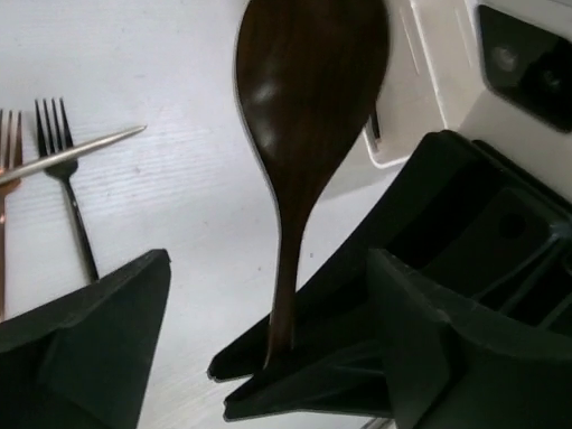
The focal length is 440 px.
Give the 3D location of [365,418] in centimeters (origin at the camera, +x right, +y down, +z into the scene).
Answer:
(9.1, 23.3, 50.1)

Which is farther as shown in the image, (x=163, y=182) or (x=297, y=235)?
(x=163, y=182)

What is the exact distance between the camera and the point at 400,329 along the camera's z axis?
0.371 feet

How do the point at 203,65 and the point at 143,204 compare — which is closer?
the point at 143,204

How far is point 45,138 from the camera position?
0.340 metres

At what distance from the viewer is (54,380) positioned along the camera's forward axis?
0.257ft

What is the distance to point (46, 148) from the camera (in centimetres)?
33.9

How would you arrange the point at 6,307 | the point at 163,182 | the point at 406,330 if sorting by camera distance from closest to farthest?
the point at 406,330 → the point at 6,307 → the point at 163,182

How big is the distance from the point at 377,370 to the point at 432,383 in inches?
3.20

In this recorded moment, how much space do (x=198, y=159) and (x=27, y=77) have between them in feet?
0.508

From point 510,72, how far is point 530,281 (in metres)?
0.070

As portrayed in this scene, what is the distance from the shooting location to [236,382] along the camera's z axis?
41.0 centimetres

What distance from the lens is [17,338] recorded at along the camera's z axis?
0.075 m

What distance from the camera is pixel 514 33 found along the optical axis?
0.133 m

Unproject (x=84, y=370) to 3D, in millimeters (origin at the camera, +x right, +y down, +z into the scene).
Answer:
(-42, 32, 90)

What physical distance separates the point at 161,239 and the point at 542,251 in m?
0.316

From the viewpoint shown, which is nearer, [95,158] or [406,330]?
[406,330]

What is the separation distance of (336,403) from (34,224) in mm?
274

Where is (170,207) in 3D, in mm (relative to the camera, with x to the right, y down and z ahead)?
(-105, -6, 396)

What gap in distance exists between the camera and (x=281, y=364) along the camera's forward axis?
14.7cm

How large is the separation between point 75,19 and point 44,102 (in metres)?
0.083

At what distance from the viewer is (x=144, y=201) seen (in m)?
0.382

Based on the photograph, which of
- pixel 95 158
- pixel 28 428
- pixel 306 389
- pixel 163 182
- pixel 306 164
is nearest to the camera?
pixel 28 428
